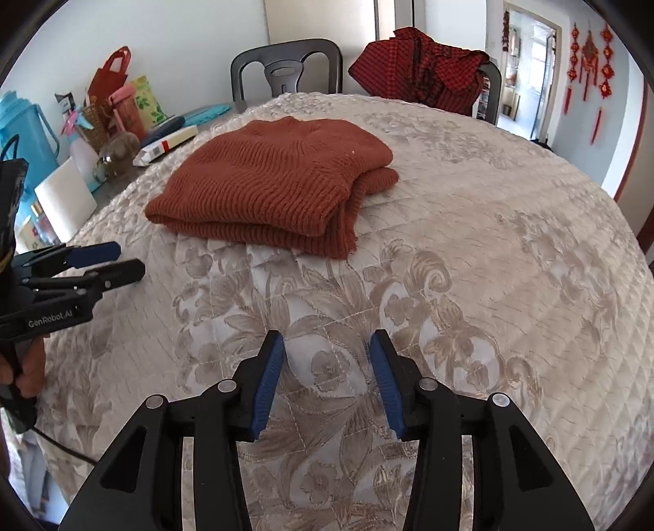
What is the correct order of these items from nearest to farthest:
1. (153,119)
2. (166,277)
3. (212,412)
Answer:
(212,412), (166,277), (153,119)

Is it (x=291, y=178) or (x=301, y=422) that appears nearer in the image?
(x=301, y=422)

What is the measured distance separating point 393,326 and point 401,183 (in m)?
0.138

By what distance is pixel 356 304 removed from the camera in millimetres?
133

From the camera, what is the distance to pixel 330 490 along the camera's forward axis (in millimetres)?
75

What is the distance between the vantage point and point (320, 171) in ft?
0.479

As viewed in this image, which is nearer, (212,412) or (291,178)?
(212,412)

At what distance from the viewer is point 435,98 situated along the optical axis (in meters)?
0.525

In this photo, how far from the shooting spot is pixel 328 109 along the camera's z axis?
380 millimetres

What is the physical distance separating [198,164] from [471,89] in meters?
0.702

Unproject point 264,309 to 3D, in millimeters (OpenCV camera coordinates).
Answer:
(-33, 19, 135)

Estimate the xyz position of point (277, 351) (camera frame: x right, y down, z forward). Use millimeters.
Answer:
(-20, 33, 102)

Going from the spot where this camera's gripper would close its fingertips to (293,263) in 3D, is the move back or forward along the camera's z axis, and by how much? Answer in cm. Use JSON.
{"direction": "forward", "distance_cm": 2.5}

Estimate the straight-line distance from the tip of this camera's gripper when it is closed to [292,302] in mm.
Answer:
29

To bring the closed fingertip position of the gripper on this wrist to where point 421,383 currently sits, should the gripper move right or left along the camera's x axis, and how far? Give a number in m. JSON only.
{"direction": "right", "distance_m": 0.031}

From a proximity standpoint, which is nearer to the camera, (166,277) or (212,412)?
(212,412)

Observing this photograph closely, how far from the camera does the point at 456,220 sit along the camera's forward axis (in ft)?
0.562

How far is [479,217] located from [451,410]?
0.166m

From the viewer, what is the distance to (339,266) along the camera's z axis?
15.0 cm

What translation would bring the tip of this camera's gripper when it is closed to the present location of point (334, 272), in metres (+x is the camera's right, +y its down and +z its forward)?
(0.005, -0.037, 0.018)

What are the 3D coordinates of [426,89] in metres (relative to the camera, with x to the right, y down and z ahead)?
(0.284, -0.514, 0.522)

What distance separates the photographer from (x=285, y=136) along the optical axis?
8.19 inches

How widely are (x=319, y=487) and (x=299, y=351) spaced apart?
0.066 metres

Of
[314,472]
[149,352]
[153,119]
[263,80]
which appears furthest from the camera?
[263,80]

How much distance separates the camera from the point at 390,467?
0.080m

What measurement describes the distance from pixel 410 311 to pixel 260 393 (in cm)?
8.8

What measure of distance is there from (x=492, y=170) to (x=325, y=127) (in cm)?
19.4
